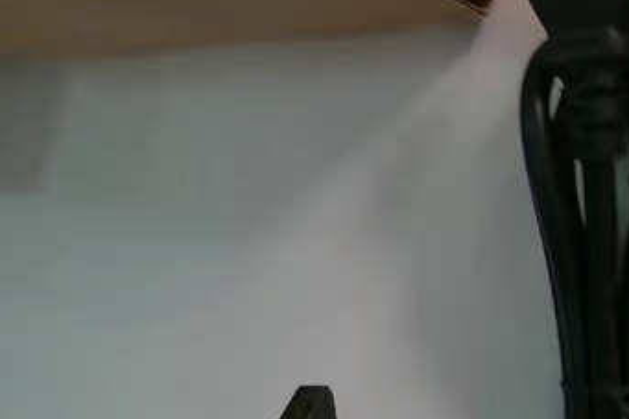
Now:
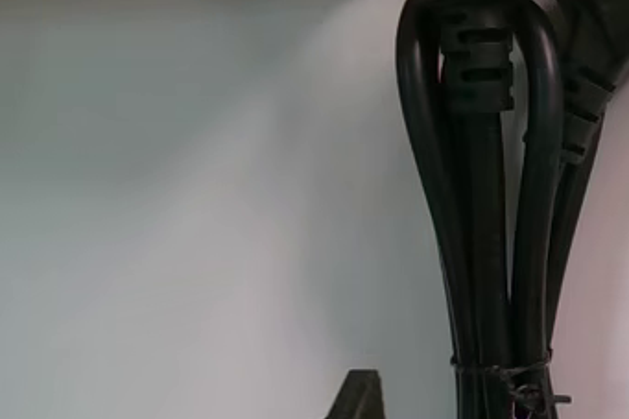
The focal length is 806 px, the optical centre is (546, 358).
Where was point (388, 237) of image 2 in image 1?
[494, 272]
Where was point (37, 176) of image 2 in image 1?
[159, 225]
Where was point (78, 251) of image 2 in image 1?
[195, 293]
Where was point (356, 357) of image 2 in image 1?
[461, 384]
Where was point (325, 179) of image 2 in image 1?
[435, 221]
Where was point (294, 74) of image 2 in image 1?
[407, 128]
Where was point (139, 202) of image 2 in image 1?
[255, 246]
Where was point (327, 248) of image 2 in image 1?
[435, 283]
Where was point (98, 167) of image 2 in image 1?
[218, 215]
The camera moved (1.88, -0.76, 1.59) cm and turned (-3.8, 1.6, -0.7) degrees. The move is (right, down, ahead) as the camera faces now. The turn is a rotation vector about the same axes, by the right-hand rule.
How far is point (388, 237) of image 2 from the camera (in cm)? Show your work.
Match in image 1: (494, 272)
Lens distortion: small
With the camera's turn undone = (494, 272) rotated by (3.8, -1.6, 0.7) degrees = (472, 216)
Disparity in x = 472 − 388 = 84 px
Pixels from centre = 472 − 546 = -74 px
Depth = (focal length × move right − pixels from centre × move ahead) ÷ disparity = (806 × 1.88 − (-74) × 1.59) ÷ 84 = (1515.28 − (-117.66)) ÷ 84 = 1632.94 ÷ 84 = 19.4 cm
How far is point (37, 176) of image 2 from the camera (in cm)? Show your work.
Match in image 1: (159, 225)
Lens distortion: small
With the camera's turn undone = (159, 225) rotated by (3.8, -1.6, 0.7) degrees = (127, 162)
Disparity in x = 127 − 37 = 90 px
Pixels from centre = 127 − 546 = -419 px
Depth = (focal length × move right − pixels from centre × move ahead) ÷ disparity = (806 × 1.88 − (-419) × 1.59) ÷ 90 = (1515.28 − (-666.21)) ÷ 90 = 2181.49 ÷ 90 = 24.2 cm
